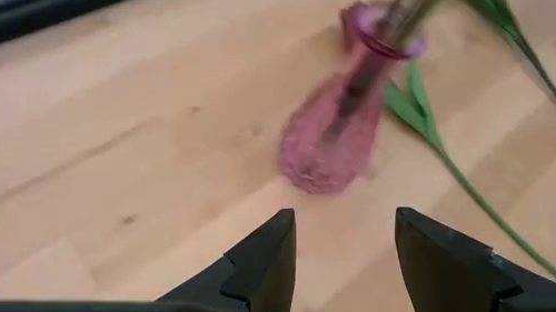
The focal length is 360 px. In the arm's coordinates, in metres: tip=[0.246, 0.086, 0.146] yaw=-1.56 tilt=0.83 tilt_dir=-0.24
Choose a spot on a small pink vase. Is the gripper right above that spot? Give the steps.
Small pink vase: at (335, 130)
Going straight down, the gripper lands at: (265, 290)
Error right in the image ≈ 0.027 m
Error up in the image ≈ 0.088 m
Image right, in the arm's axes = (cos(yaw), sin(yaw)) = (cos(-1.56), sin(-1.56)) = (0.011, -1.000)
Image up, in the arm's axes = (-sin(yaw), cos(yaw)) = (1.000, 0.011)
Move = error right · image right + error up · image up = 0.027 · (0.011, -1.000) + 0.088 · (1.000, 0.011) = (0.088, -0.026) m
Target = tip + move = (0.246, 0.086) + (0.088, -0.026) = (0.334, 0.060) m
Distance to move = √(0.088² + (-0.026)²) = 0.092 m
Lined up (within 0.02 m)? 0.092 ≥ 0.02, so no
